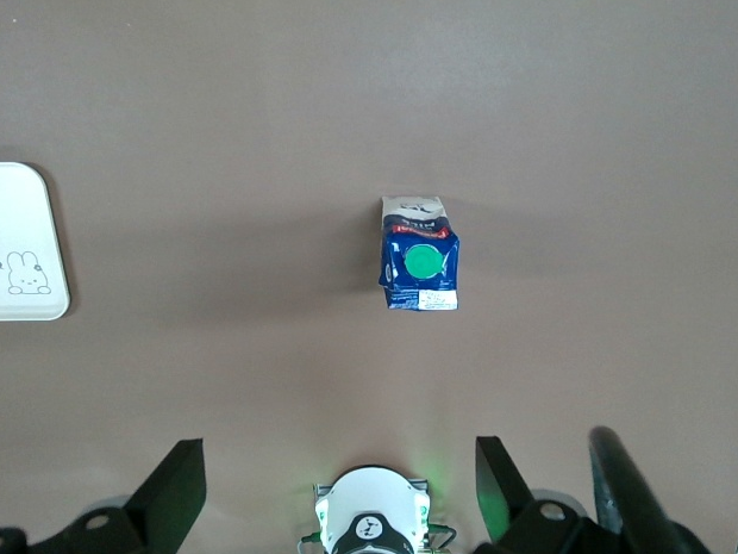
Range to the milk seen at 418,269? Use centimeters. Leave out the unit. 42.9
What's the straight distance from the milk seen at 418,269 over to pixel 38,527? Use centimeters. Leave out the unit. 84.1
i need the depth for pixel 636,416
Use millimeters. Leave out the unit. 715
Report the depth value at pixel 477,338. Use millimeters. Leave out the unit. 676
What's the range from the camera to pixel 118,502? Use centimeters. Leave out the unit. 76.8
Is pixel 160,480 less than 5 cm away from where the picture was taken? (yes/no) No
